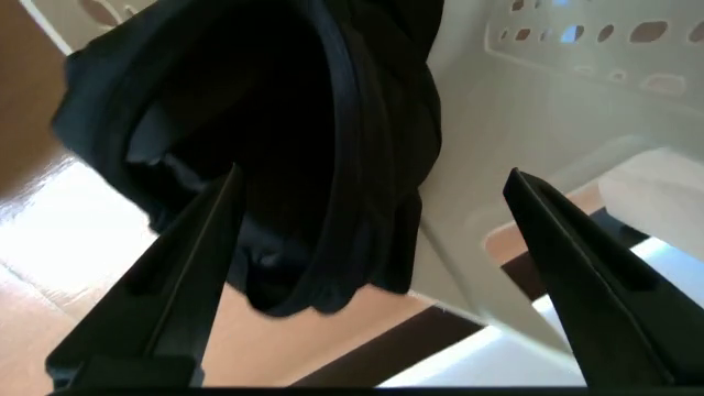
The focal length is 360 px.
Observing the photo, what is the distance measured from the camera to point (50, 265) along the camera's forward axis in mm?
535

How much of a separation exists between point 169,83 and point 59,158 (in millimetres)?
457

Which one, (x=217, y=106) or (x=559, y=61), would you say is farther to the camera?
(x=559, y=61)

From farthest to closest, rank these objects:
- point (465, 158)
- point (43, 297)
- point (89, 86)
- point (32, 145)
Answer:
point (43, 297)
point (32, 145)
point (465, 158)
point (89, 86)

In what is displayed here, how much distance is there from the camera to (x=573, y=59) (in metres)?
0.291

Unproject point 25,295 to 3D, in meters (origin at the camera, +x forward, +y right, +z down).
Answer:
(0.549, -0.498, 0.151)

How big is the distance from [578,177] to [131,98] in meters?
0.245

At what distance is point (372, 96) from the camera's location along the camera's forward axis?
182 mm

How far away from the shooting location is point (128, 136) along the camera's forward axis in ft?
0.505

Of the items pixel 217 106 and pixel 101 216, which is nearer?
pixel 217 106

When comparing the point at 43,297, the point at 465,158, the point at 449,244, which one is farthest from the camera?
the point at 43,297

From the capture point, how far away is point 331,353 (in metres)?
0.624

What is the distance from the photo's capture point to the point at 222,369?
62.0 centimetres

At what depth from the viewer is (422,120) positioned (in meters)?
0.255

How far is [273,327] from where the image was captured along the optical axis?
0.598 m

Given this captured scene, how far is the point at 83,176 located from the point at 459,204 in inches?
20.17

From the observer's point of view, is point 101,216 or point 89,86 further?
point 101,216

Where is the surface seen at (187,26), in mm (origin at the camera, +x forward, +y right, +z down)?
(147, -66, -70)

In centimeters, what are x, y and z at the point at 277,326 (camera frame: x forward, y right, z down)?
(59.7, -11.9, 21.4)

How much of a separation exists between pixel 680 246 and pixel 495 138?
324 millimetres

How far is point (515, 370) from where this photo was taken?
44.1 centimetres

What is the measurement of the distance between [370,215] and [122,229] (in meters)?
0.498

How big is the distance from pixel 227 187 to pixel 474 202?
0.163 metres
